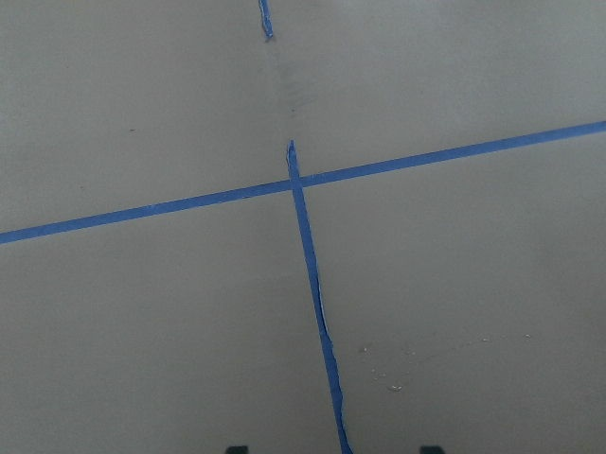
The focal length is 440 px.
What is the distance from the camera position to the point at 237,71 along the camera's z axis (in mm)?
427

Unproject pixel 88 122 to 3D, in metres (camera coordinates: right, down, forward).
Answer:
(-0.206, -0.103, 0.421)

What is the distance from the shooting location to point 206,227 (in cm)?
40.4

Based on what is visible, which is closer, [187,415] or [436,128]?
[187,415]

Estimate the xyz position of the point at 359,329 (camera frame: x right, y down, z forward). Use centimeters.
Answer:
(4.9, 8.8, 38.8)

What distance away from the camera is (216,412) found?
1.246ft

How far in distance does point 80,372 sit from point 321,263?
0.765 feet

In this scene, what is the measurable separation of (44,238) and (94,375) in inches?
5.23

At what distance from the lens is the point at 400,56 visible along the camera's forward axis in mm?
427

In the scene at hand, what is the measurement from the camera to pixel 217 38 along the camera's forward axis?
43.3cm

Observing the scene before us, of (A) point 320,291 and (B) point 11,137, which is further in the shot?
(B) point 11,137

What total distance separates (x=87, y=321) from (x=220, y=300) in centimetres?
12.0

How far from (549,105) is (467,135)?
85 millimetres

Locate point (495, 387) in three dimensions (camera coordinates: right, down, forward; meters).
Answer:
(0.166, 0.136, 0.379)

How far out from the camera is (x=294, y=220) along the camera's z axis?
404 millimetres

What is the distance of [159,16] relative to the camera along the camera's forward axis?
437mm

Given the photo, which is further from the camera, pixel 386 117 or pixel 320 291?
pixel 386 117

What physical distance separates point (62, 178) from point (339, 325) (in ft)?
0.955

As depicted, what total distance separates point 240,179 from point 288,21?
166 mm

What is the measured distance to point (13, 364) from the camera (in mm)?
388

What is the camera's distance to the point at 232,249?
40.1cm
